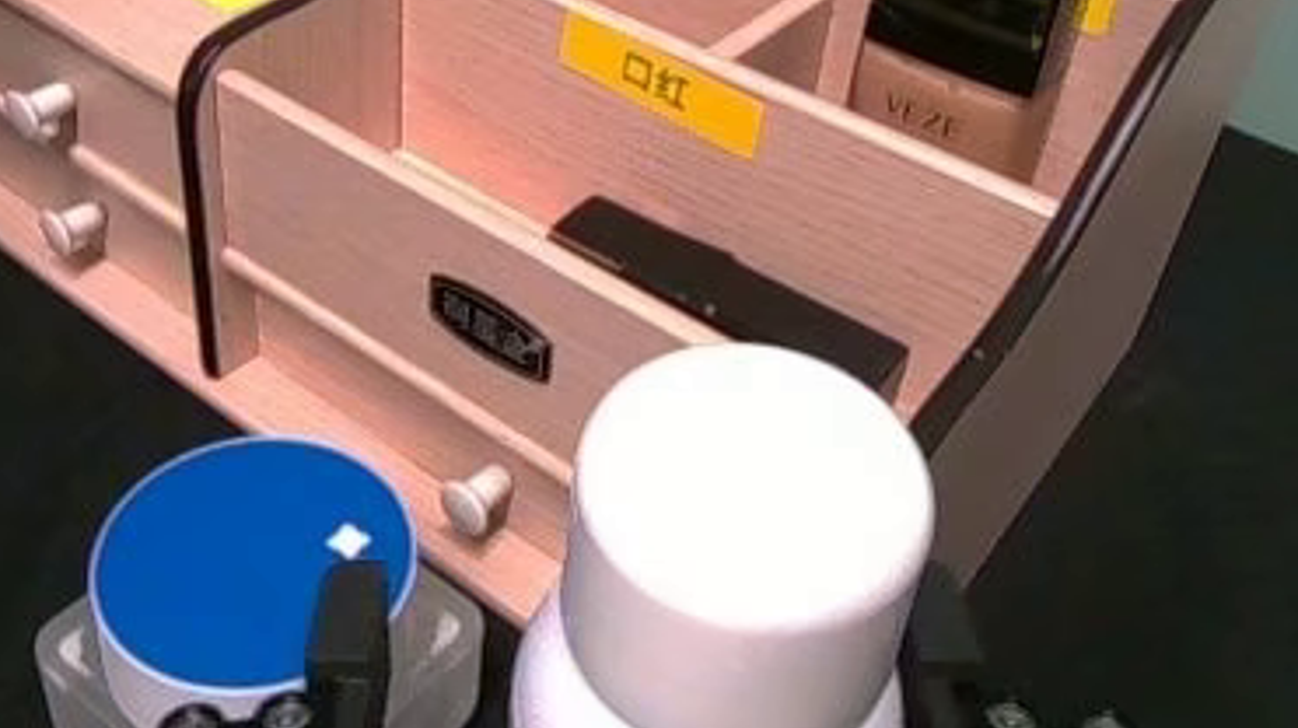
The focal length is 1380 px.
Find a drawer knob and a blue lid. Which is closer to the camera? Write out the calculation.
Drawer knob: pixel (481, 498), depth ≈ 28.2 cm
Blue lid: pixel (215, 551), depth ≈ 23.0 cm
Depths: 23.0 < 28.2
Closer: blue lid
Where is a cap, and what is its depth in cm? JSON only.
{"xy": [750, 519], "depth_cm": 12.9}
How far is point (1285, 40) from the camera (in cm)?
47.4
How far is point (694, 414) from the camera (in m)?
0.138
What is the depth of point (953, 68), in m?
0.277
